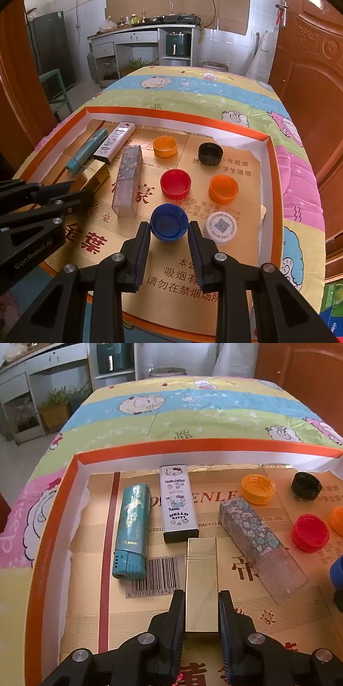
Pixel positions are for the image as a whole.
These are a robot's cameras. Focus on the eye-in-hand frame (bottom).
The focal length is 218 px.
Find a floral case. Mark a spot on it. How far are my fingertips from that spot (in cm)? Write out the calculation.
Where the fingertips would meet: pixel (203, 596), depth ≈ 13.1 cm
Floral case: pixel (258, 542), depth ≈ 13.8 cm
Forward = object depth - fingertip depth = 13.8 - 13.1 = 0.7 cm
Right of the fingertips ≈ 3.6 cm
Down from the fingertips ≈ -3.3 cm
Distance = √(forward² + right² + down²) = √(0.7² + 3.6² + (-3.3)²) = 4.9 cm
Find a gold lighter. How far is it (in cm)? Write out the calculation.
Position in the image: (202, 577)
Edge pixels: (185, 584), (218, 584)
Size in the image = 218 - 185 = 33 px
Real size ≈ 1.8 cm
Distance = focal length · real size / size in the image = 218 · 1.8 / 33 = 11.9 cm
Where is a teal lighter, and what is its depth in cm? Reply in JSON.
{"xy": [131, 531], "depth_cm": 14.6}
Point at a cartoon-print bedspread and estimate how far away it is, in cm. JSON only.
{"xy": [207, 411], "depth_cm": 30.1}
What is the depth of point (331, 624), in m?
0.121
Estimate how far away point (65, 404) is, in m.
1.137
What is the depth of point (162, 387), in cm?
38.3
